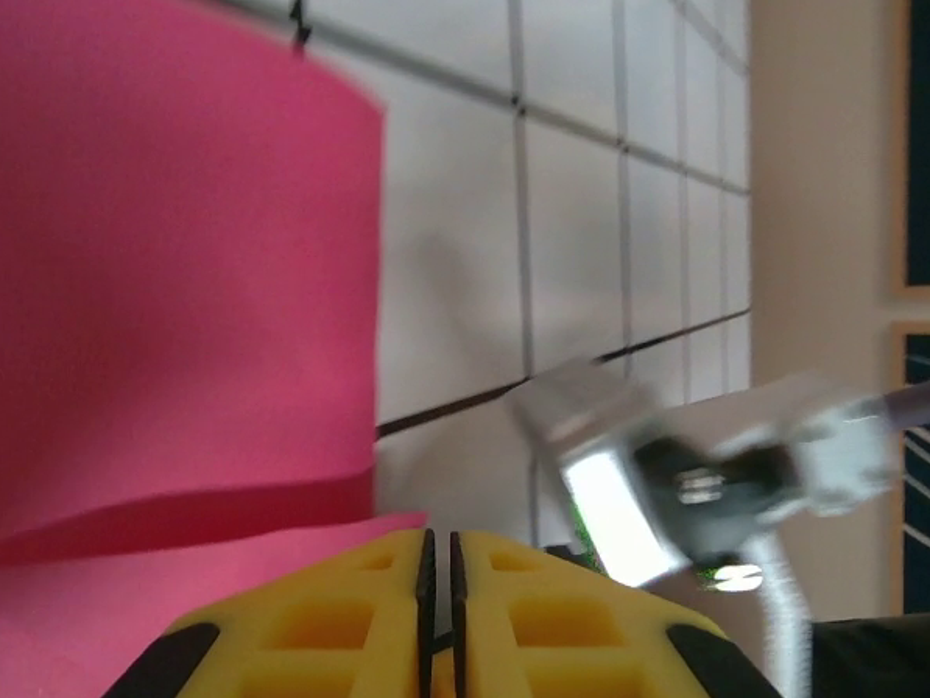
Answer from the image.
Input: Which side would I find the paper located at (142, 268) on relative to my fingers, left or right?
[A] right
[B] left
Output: B
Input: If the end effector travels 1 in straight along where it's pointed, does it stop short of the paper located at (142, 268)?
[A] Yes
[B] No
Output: A
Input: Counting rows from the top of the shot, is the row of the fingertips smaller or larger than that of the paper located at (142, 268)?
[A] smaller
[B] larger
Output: B
